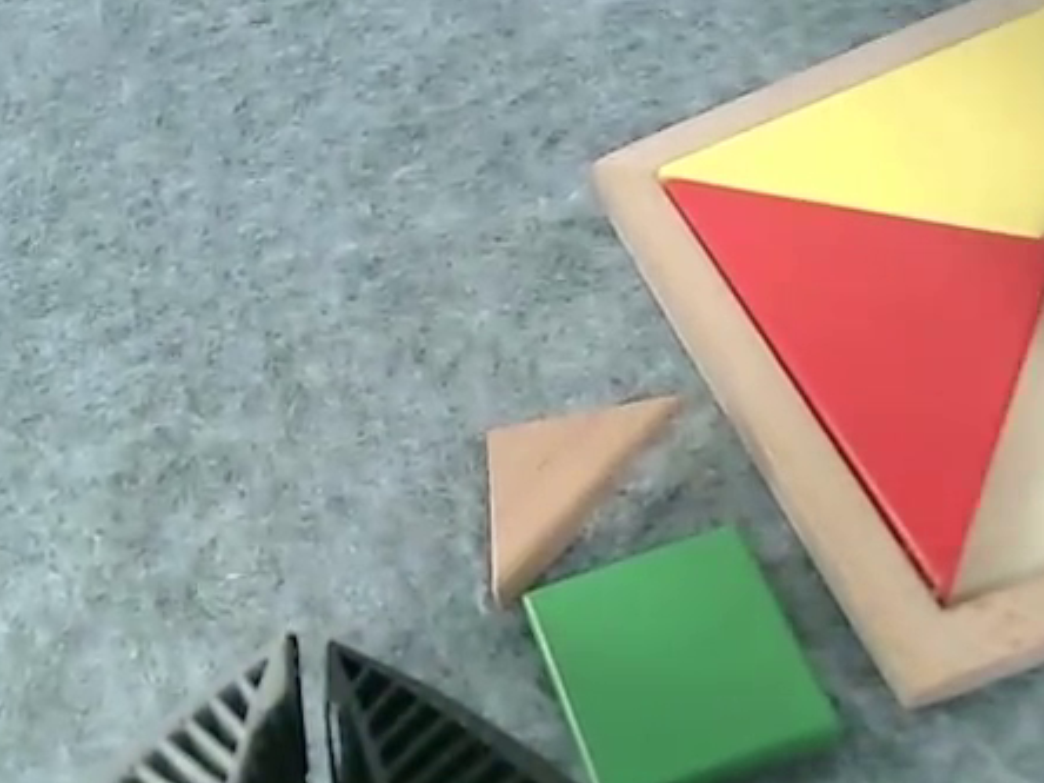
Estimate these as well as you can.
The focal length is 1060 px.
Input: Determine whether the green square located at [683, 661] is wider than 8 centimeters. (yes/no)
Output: no
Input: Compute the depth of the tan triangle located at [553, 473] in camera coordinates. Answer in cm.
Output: 18.2 centimeters
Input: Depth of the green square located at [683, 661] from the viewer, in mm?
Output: 158 millimeters
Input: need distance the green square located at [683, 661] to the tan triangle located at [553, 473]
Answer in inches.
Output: 1.6 inches
